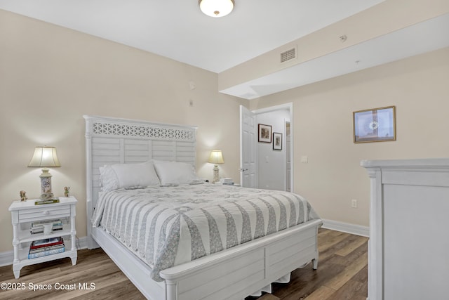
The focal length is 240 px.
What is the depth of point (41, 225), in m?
2.676
